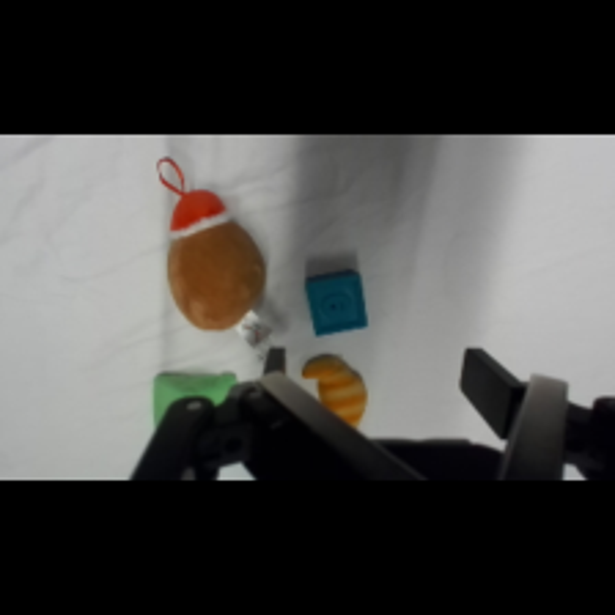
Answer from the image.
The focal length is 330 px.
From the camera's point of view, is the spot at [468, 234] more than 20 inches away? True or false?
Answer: False.
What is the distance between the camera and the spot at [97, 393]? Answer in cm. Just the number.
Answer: 40.2
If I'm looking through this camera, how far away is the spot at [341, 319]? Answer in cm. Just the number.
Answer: 33.8
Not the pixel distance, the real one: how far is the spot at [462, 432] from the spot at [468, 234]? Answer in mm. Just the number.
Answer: 249
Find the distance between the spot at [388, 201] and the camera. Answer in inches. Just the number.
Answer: 14.3
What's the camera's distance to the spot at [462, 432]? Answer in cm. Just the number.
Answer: 42.7
